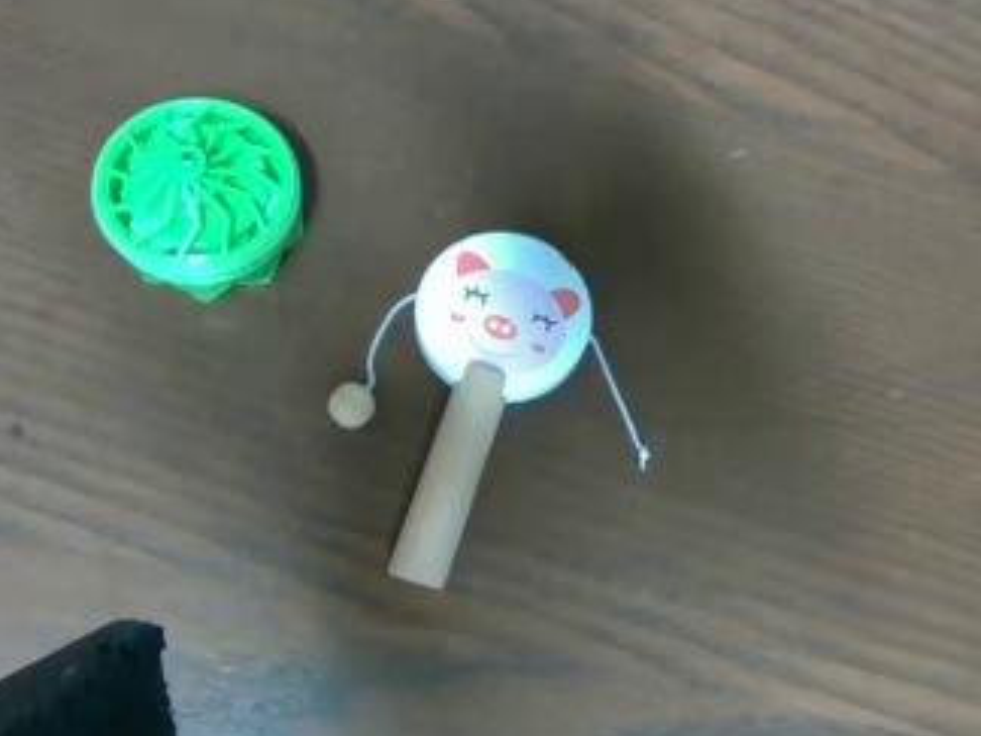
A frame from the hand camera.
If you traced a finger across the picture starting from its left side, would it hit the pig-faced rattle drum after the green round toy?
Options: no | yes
yes
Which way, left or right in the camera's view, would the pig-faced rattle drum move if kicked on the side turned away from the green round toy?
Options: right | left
left
